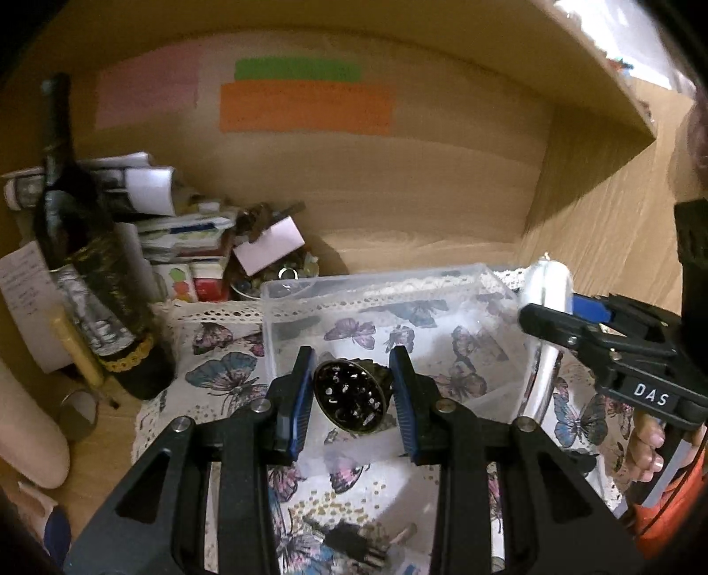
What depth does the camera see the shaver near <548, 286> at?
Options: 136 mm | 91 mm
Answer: 136 mm
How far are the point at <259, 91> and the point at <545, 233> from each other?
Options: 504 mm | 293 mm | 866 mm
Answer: 504 mm
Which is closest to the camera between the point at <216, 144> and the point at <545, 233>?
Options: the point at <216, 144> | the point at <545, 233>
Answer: the point at <216, 144>
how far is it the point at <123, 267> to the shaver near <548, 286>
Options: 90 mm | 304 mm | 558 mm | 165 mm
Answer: 304 mm
